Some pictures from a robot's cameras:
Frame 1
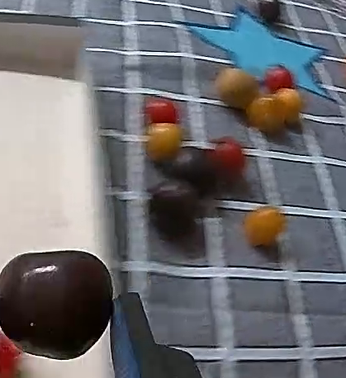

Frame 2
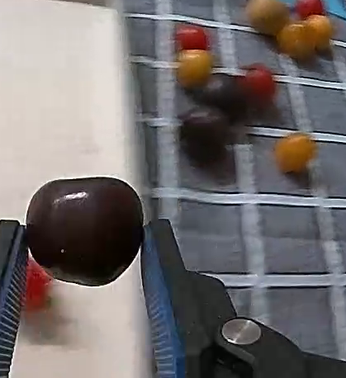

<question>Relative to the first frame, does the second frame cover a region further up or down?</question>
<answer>Down</answer>
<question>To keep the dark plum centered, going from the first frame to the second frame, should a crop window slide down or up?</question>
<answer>Up</answer>
